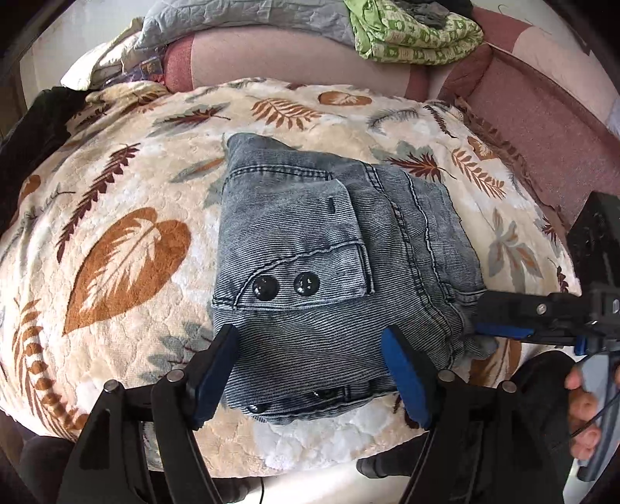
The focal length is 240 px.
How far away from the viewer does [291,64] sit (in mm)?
451

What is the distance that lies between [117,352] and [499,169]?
28.07 inches

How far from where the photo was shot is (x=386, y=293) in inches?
5.34

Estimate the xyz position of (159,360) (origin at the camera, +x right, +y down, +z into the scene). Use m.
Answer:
(-0.104, 0.065, 0.133)

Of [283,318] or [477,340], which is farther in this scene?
[477,340]

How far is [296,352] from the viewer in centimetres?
11.4

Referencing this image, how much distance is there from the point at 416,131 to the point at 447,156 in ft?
0.269

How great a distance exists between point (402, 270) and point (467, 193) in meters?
0.257

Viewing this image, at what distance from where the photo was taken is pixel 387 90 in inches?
21.17

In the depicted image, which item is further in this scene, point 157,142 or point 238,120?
point 238,120

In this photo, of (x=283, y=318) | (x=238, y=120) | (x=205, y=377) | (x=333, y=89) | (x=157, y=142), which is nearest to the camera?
(x=205, y=377)

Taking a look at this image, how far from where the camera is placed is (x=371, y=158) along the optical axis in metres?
0.288

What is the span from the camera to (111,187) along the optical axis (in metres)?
0.215

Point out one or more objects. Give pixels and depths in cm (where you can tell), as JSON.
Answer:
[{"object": "pants", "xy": [329, 248], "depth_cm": 13.8}, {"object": "grey quilted pillow", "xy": [232, 19]}]

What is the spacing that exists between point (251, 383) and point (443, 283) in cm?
14.7

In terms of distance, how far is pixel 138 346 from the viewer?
13.4 cm

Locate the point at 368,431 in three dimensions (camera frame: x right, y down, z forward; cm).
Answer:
(4.3, 11.8, 13.7)

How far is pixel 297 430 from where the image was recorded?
131 mm
